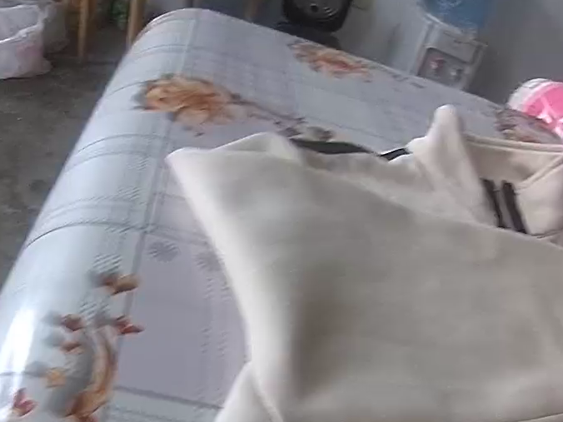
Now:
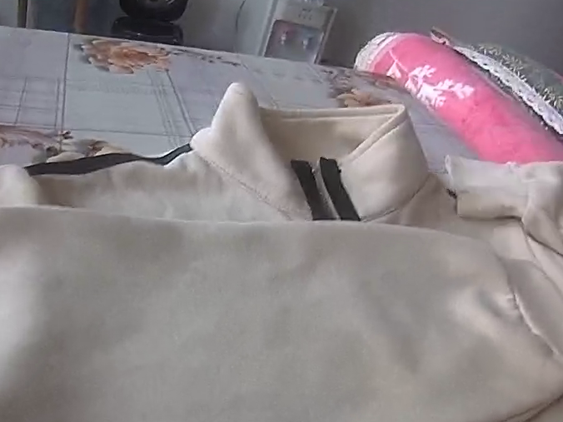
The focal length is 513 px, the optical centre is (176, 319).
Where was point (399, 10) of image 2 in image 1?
[541, 55]
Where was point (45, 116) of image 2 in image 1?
[277, 100]
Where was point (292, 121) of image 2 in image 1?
[478, 145]
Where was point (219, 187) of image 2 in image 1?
[430, 187]
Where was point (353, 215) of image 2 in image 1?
[524, 230]
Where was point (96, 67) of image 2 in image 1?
[308, 66]
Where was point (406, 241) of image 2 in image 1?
out of view
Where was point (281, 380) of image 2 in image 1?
[483, 338]
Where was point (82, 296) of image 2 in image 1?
[348, 244]
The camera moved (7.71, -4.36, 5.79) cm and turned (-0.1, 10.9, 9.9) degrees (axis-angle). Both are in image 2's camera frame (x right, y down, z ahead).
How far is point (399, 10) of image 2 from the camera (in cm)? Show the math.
Match in image 1: (541, 55)
Lens distortion: too large to triangulate
Estimated depth ≈ 170.1 cm
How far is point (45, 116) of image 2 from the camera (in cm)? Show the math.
Match in image 1: (277, 100)
Lens distortion: too large to triangulate
Estimated depth ≈ 36.2 cm
